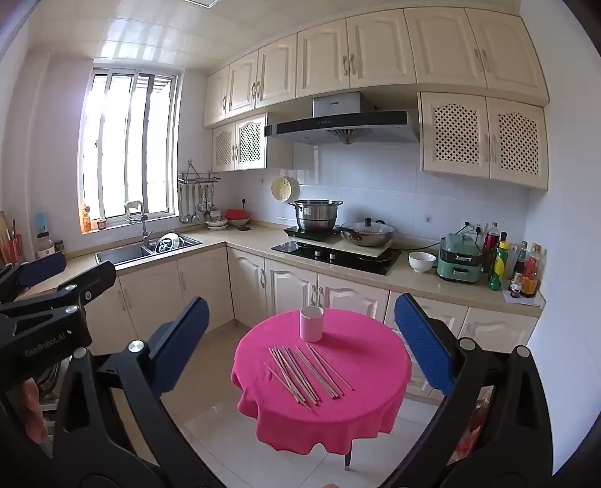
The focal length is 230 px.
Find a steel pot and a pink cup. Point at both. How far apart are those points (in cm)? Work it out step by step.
Steel pot: pixel (317, 214), depth ≈ 145.0 cm
Pink cup: pixel (311, 323), depth ≈ 73.3 cm
Offset in the image plane ≈ 42.1 cm
Depth offset = 145.0 − 73.3 = 71.7 cm
Total distance = √(offset in the image plane² + depth offset²) = √(42.1² + 71.7²) = 83.1 cm
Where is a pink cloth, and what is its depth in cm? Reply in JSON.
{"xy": [360, 398], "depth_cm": 49.2}
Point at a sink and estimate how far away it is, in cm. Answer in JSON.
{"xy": [124, 255], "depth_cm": 134.0}
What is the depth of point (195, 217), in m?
2.024
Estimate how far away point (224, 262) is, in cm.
171.5
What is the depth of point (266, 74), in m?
1.392
